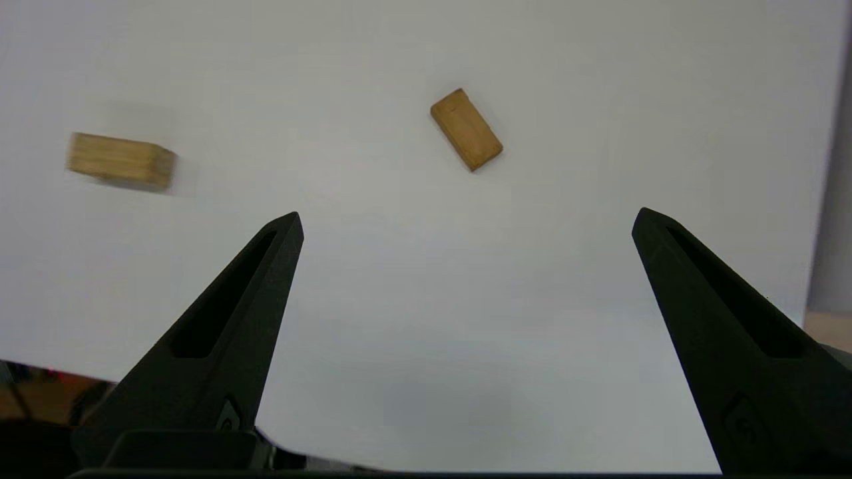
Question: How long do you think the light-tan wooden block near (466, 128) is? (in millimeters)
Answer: close to 63 millimeters

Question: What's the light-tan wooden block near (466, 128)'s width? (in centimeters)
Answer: Best guess: 3.3 centimeters.

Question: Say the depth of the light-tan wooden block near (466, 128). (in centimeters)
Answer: The camera is 35.4 centimeters from the light-tan wooden block near (466, 128).

